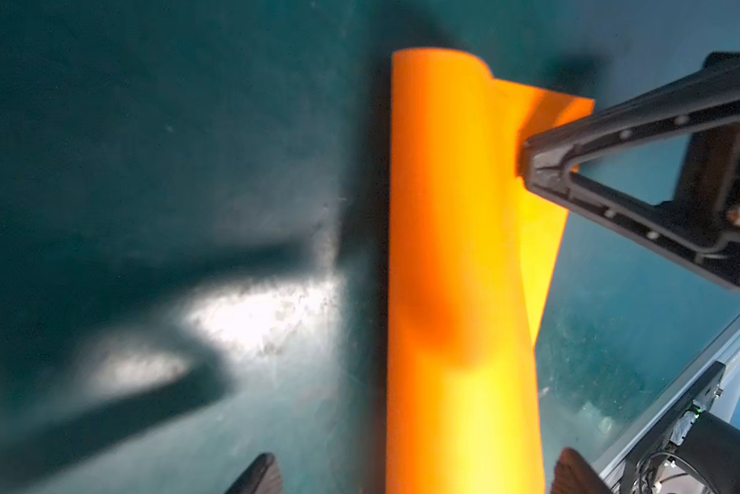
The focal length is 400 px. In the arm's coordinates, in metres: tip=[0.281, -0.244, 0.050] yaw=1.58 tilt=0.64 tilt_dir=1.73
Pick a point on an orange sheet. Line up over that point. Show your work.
Orange sheet: at (476, 232)
Going straight down, the gripper lands at: (332, 359)
Offset right in the image ≈ 0.031 m
Offset up in the image ≈ 0.043 m
Image right, in the arm's axes = (cos(yaw), sin(yaw)) = (cos(1.58), sin(1.58)) = (-0.009, 1.000)
Image up, in the arm's axes = (-sin(yaw), cos(yaw)) = (-1.000, -0.009)
Move = offset right × image right + offset up × image up = 0.031 × (-0.009, 1.000) + 0.043 × (-1.000, -0.009) = (-0.043, 0.031) m
Target = tip + move = (0.281, -0.244) + (-0.043, 0.031) = (0.238, -0.213) m
Length of the move = √((-0.043)² + 0.031²) = 0.053 m
Lined up to begin with (within 0.02 m)? 0.053 ≥ 0.02, so no
